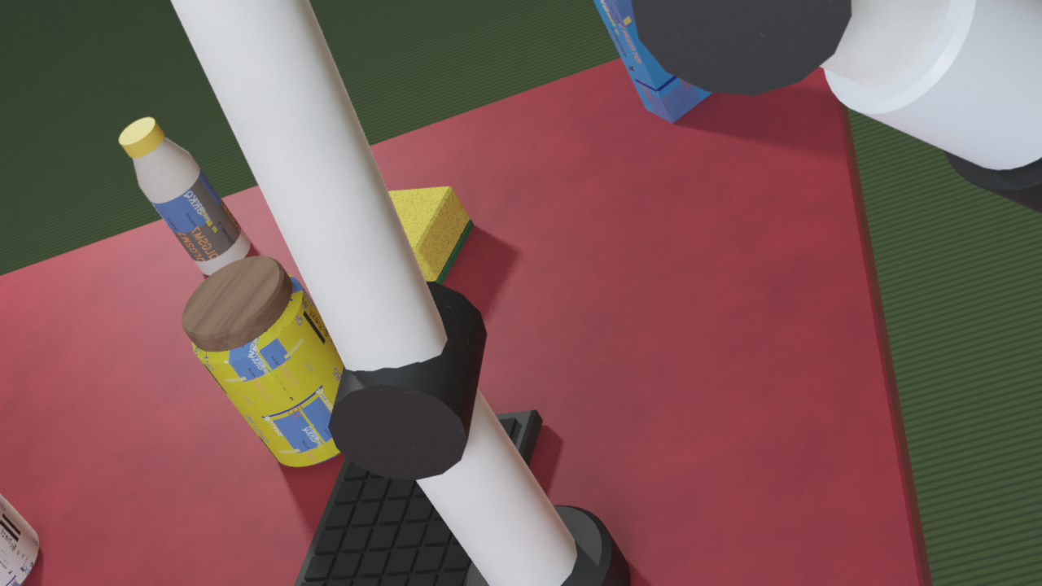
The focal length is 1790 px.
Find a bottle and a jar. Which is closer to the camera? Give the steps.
Bottle: pixel (184, 198), depth ~ 132.2 cm
Jar: pixel (269, 356), depth ~ 108.5 cm
Compare the depths: 108.5 < 132.2
Closer: jar
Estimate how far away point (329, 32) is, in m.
3.412
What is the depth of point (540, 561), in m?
0.920
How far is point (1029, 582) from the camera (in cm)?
184.9
